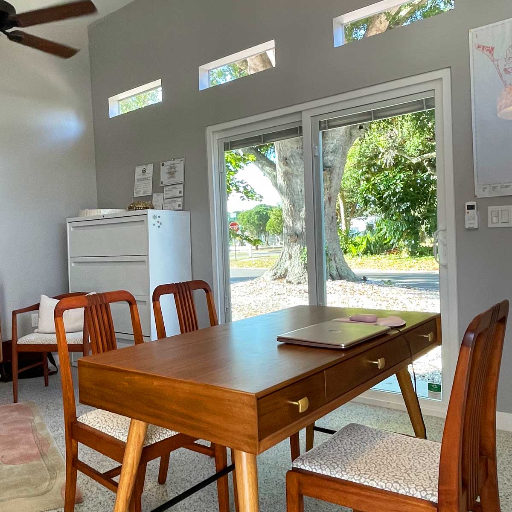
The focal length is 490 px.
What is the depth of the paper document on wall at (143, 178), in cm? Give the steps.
Opposite edges: (143, 165), (142, 196)
Actual span ≈ 29.0 cm
Apparent span = √((143 - 142)² + (196 - 165)²) = 31 px
Depth = focal length × actual span / apparent span = 490 × 29.0 / 31 = 458.4 cm
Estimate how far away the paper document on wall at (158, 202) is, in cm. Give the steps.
Opposite edges: (157, 192), (157, 209)
Actual span ≈ 14.6 cm
Apparent span = 209 - 192 = 17 px
Depth = focal length × actual span / apparent span = 490 × 14.6 / 17 = 420.8 cm
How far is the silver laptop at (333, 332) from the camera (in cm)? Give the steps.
Opposite edges: (279, 334), (382, 334)
Actual span ≈ 32.8 cm
Apparent span = 382 - 279 = 103 px
Depth = focal length × actual span / apparent span = 490 × 32.8 / 103 = 156.0 cm
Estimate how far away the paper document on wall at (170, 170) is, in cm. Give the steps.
Opposite edges: (172, 159), (172, 185)
Actual span ≈ 22.0 cm
Apparent span = 185 - 159 = 26 px
Depth = focal length × actual span / apparent span = 490 × 22.0 / 26 = 414.6 cm
